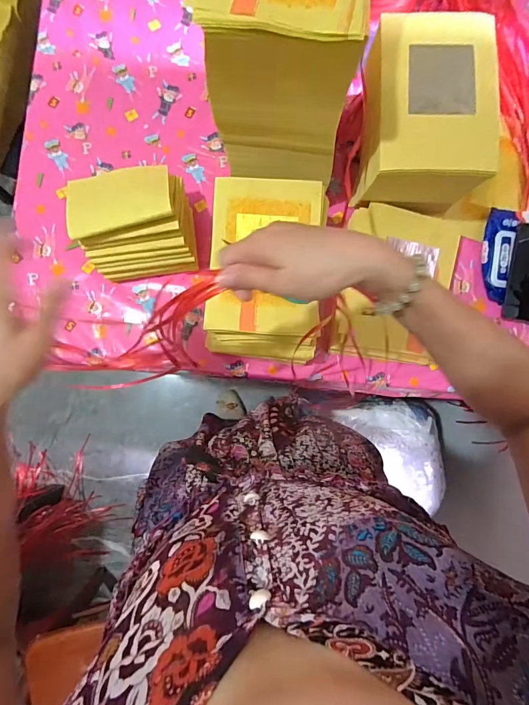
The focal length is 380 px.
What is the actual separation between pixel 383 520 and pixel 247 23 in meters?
0.443

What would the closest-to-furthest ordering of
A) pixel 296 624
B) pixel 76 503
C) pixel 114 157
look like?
1. pixel 296 624
2. pixel 114 157
3. pixel 76 503

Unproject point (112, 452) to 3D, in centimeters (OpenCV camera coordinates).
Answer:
(-55.2, 36.2, 137.7)

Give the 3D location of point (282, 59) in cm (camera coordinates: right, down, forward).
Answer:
(1.8, -30.1, 38.9)

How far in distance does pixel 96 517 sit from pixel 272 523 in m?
1.339

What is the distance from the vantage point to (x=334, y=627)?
18.7 cm

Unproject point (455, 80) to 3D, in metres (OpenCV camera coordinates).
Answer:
(0.290, -0.414, 0.576)

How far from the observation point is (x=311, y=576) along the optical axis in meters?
0.221

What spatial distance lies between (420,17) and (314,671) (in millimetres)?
722

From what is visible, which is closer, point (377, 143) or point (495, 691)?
point (495, 691)

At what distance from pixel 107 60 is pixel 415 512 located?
0.875 metres

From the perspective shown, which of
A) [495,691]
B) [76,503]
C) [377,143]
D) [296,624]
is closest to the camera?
[495,691]

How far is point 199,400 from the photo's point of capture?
138.1cm

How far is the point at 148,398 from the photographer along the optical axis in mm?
1376

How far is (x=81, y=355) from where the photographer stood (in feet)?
2.115

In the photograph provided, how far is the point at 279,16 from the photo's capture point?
354 mm

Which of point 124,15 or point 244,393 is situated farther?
point 244,393

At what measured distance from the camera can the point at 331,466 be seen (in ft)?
1.475

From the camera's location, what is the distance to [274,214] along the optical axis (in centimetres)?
55.7

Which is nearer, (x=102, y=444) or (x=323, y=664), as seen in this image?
(x=323, y=664)

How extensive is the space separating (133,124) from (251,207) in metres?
0.334

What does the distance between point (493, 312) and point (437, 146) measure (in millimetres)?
310

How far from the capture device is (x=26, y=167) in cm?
66.6
